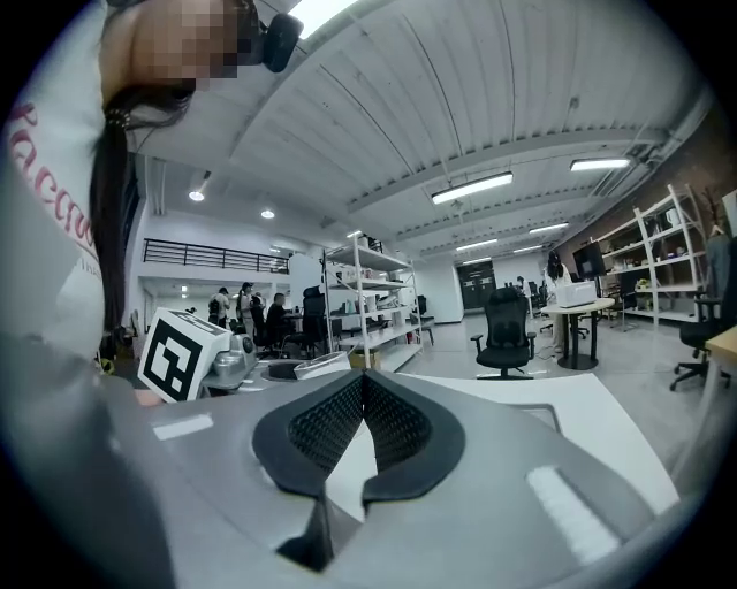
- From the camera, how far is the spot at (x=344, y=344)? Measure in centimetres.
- 159 centimetres
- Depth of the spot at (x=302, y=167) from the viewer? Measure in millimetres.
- 1422 millimetres
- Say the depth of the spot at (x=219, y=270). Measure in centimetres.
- 411 centimetres
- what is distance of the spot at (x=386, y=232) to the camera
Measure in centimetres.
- 312 centimetres
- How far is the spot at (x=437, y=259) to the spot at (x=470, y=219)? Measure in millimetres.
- 1783 millimetres
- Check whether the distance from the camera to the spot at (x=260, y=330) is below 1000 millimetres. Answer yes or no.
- no
